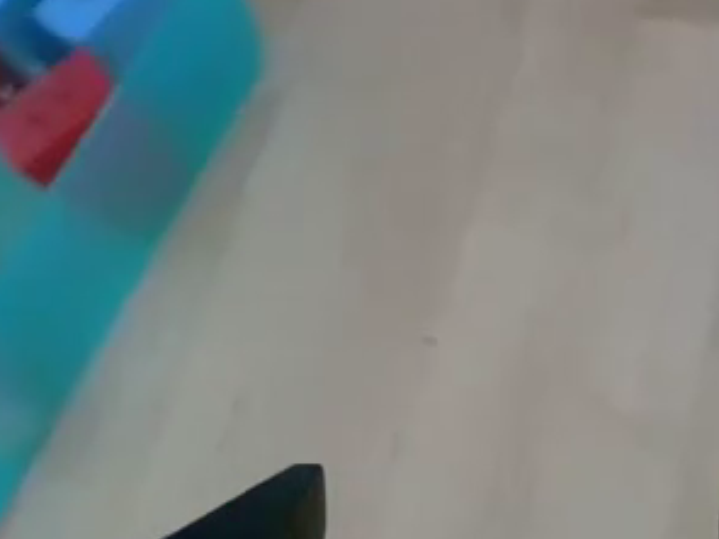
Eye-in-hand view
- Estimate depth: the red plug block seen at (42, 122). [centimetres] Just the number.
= 27.5
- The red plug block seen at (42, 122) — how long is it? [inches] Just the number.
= 1.8
